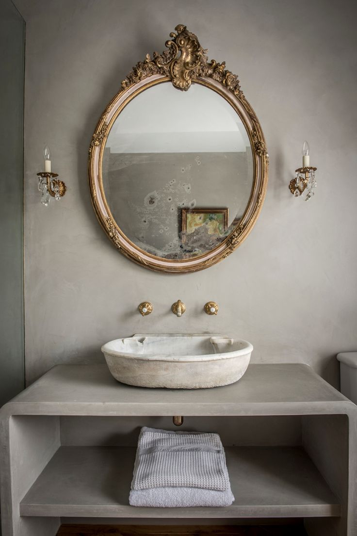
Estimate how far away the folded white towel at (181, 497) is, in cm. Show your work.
Edges: (128, 497), (234, 497)
Actual span ≈ 32.7 cm
Span in pixels = 234 − 128 = 106 px
Focal length ≈ 360 px
Depth = focal length × actual span ÷ span in pixels = 360 × 32.7 ÷ 106 = 111.1 cm
